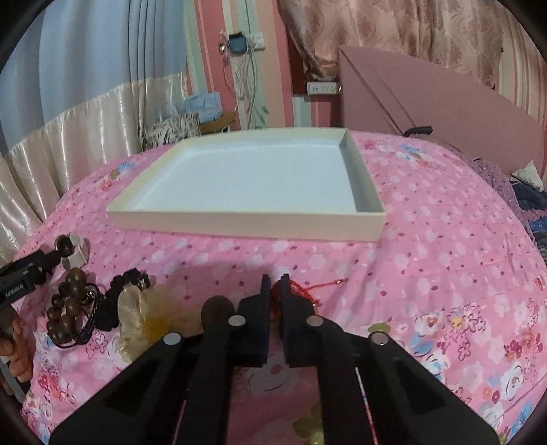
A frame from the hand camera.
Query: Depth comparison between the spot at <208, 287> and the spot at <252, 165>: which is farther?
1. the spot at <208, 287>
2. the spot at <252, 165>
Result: 2.
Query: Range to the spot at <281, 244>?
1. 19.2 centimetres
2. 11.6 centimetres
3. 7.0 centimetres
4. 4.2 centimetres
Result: 1.
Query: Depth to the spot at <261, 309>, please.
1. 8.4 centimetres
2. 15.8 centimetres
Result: 1.
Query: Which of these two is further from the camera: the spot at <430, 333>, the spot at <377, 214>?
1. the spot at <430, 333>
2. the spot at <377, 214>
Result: 2.
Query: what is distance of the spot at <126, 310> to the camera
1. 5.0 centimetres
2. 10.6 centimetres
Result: 2.
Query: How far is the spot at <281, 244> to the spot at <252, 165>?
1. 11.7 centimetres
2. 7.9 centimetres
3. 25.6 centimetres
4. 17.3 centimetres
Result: 4.
